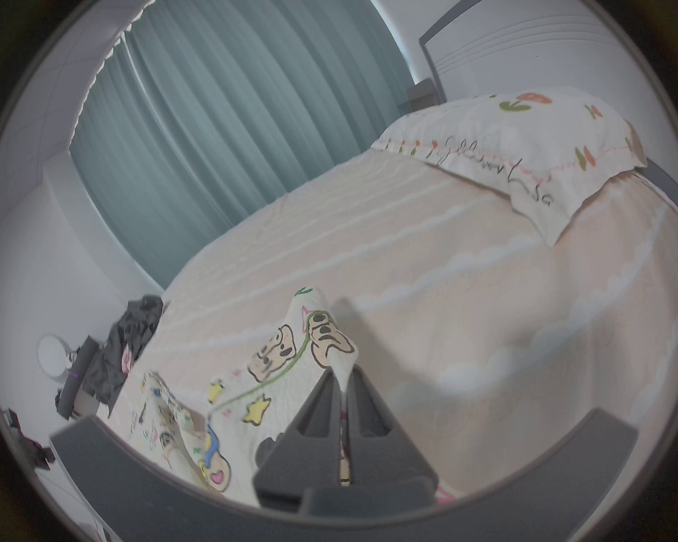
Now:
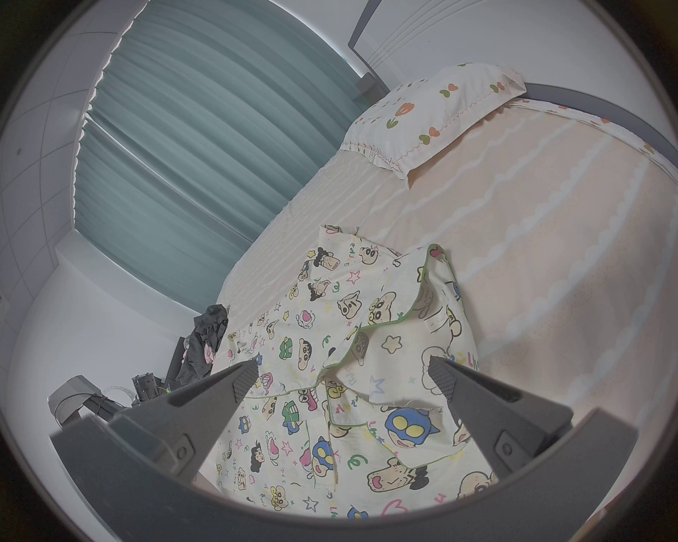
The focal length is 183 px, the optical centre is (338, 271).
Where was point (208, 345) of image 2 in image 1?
[128, 348]
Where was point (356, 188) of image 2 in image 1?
[398, 197]
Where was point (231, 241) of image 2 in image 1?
[208, 218]
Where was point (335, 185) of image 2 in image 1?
[355, 185]
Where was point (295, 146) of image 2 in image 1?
[315, 133]
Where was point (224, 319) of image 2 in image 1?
[154, 322]
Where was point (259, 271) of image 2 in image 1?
[210, 275]
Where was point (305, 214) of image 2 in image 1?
[297, 214]
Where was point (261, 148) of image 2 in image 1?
[277, 122]
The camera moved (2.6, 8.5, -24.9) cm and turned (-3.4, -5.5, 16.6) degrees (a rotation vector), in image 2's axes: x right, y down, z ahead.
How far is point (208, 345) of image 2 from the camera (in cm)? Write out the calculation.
Match in image 1: (128, 348)
Lens distortion: too large to triangulate
Depth ≈ 71.2 cm
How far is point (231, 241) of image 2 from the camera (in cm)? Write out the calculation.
Match in image 1: (208, 218)
Lens distortion: too large to triangulate
Depth ≈ 164.7 cm
